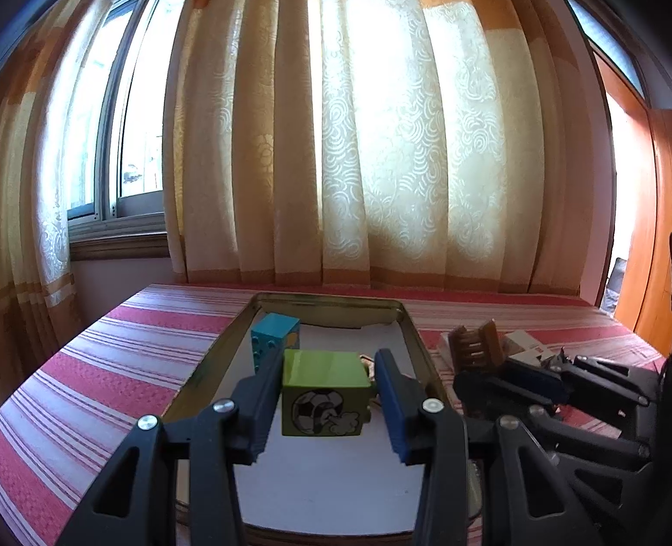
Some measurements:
Is the point at (131, 248) out past 30cm from the camera? Yes or no? Answer: Yes.
closer one? the point at (252, 472) / the point at (323, 401) Answer: The point at (323, 401).
Depth reading at the point at (210, 171)? Answer: About 41.6cm.
Which one is deeper in the image, the point at (126, 225) or the point at (199, 106)? Answer: The point at (126, 225).
The point at (364, 415) is how far from the camera? Answer: About 10.0cm.
What's the straight distance from the point at (252, 472) over to the point at (210, 171)? Answer: About 45.9cm.
Please compute the straight-line distance between the point at (199, 106) and the point at (131, 248). Answer: About 38.5cm.
